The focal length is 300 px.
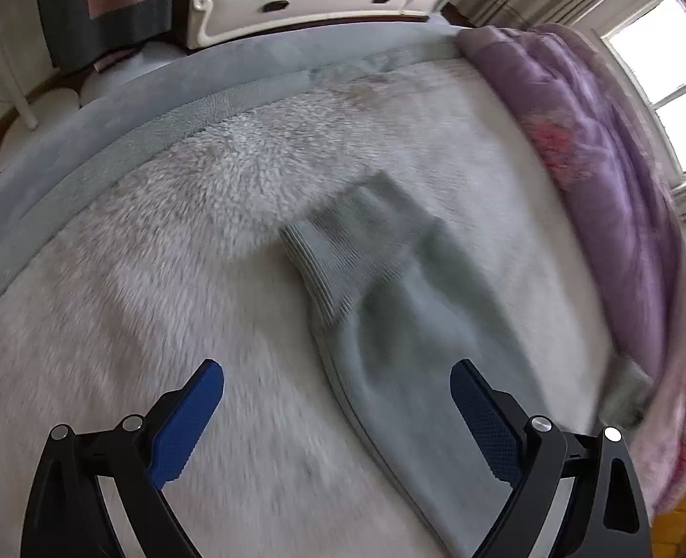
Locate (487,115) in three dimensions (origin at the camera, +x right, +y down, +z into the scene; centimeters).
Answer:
(17.1, -19.2, 27.9)

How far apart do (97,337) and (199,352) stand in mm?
67

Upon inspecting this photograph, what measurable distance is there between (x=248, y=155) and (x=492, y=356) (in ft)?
0.74

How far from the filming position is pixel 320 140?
203 mm

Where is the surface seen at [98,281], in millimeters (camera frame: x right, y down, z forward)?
(-146, 1, 132)

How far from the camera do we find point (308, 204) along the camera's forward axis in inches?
7.35

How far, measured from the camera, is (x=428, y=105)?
0.811 feet

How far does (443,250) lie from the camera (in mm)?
198

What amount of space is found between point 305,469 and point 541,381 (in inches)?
8.64

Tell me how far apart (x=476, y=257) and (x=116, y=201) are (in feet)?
0.84

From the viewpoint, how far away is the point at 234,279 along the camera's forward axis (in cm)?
16.1

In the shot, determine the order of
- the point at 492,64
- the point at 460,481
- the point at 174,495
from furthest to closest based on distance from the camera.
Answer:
the point at 492,64 → the point at 460,481 → the point at 174,495

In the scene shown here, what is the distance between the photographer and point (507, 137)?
0.919 feet

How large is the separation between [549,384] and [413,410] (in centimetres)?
16.8

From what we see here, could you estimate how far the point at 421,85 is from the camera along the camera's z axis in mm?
252

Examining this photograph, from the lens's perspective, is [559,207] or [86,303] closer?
[86,303]

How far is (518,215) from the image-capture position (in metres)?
0.24

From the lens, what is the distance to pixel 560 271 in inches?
10.26

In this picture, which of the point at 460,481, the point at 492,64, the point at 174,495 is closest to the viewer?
the point at 174,495

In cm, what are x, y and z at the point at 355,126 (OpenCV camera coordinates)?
(1.0, -12.2, 21.5)

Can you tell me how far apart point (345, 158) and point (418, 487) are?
0.771 feet

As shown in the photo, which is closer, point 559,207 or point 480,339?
point 480,339

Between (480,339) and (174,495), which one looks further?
(480,339)
